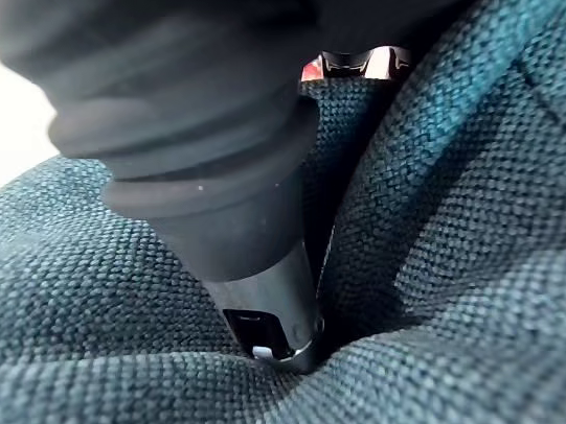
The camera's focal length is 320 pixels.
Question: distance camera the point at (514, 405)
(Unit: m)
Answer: 0.038 meters

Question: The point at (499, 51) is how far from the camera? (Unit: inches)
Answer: 2.6 inches

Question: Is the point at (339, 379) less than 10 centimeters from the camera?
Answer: yes

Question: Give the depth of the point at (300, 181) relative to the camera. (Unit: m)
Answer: 0.068 meters

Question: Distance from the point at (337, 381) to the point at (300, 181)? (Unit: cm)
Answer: 4.1 centimeters

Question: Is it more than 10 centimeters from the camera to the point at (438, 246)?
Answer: no

